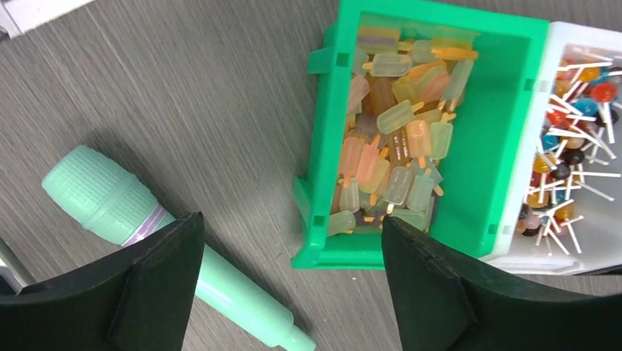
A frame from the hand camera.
sensor-to-spot at (44,238) distance (m) = 0.26
est. distance the spot at (481,95) to the spot at (44,238) (m) = 0.32
camera depth of the spot at (316,124) (m) = 0.26
